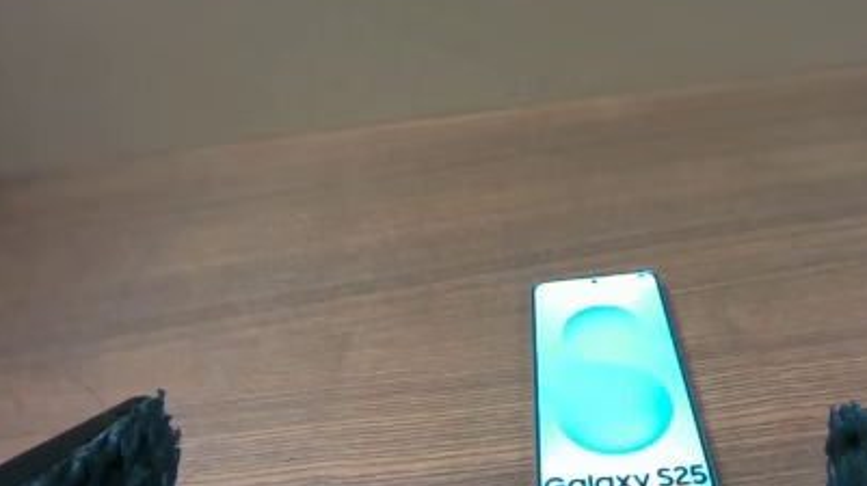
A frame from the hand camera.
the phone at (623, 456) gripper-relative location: right: 4.4 centimetres, down: 15.2 centimetres, forward: 13.9 centimetres
